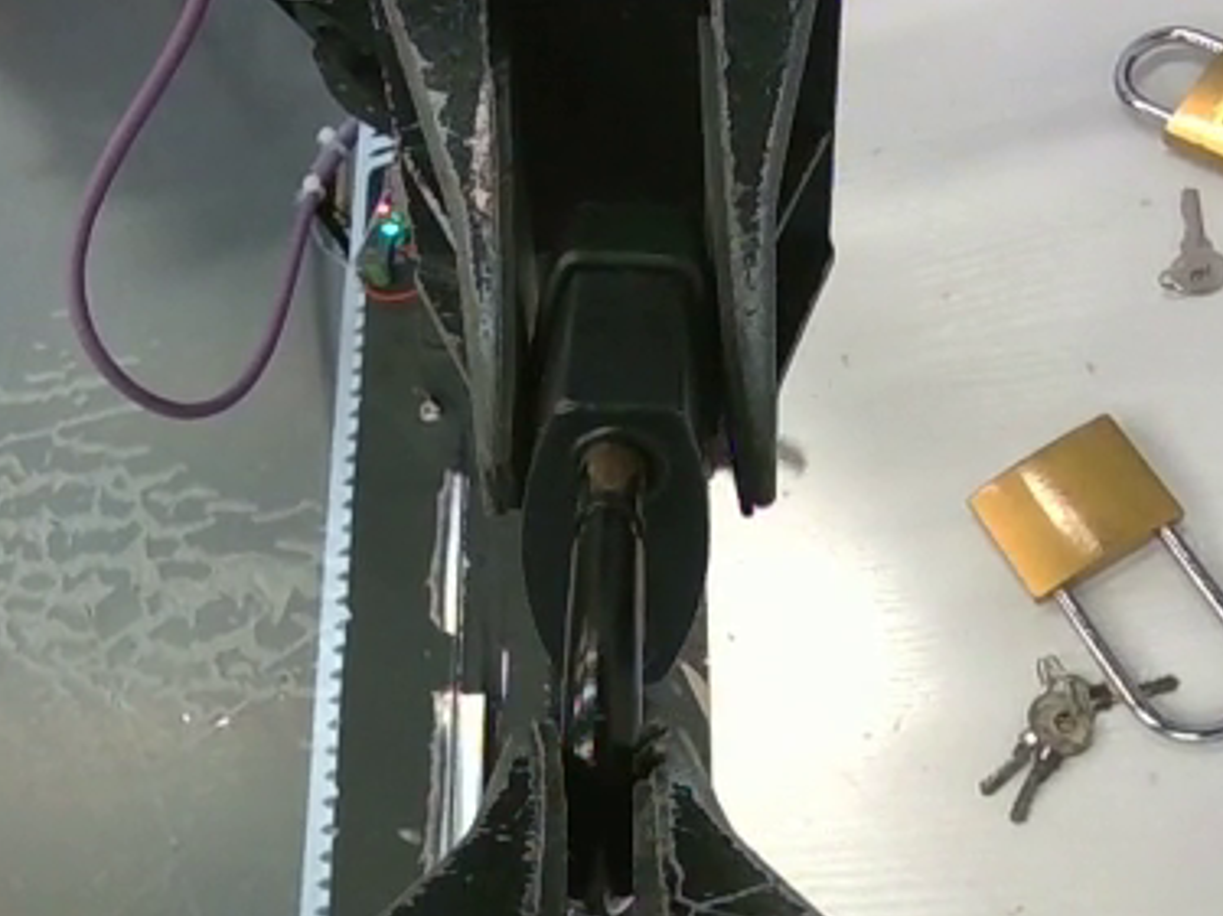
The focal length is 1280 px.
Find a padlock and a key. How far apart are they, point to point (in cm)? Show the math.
Padlock: pixel (1087, 503), depth ≈ 43.2 cm
Key: pixel (1201, 268), depth ≈ 45.6 cm
Difference across the image ≈ 10.0 cm
Depth difference = 45.6 − 43.2 = 2.4 cm
Distance = √(difference across the image² + depth difference²) = √(10.0² + 2.4²) = 10.3 cm
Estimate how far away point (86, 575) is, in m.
0.603
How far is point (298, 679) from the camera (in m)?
0.542
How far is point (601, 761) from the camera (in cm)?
13.0
